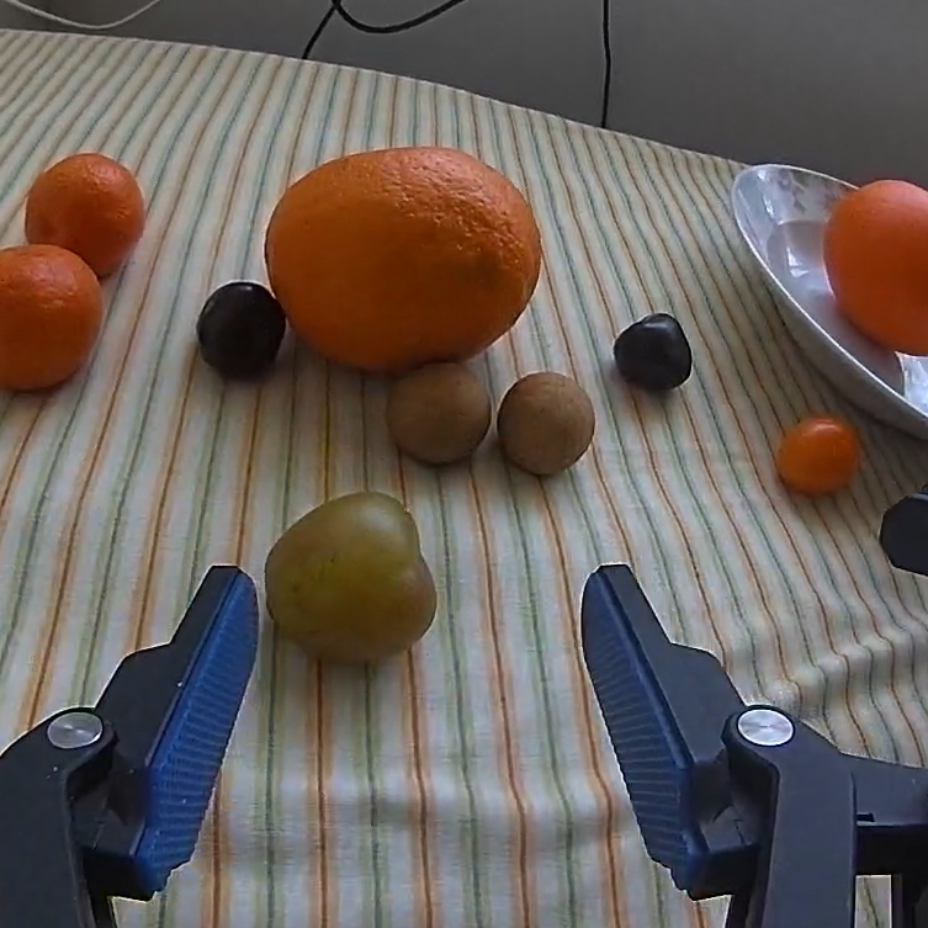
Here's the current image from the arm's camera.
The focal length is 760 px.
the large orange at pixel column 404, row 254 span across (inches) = 2.7
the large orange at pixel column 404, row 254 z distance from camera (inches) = 6.8
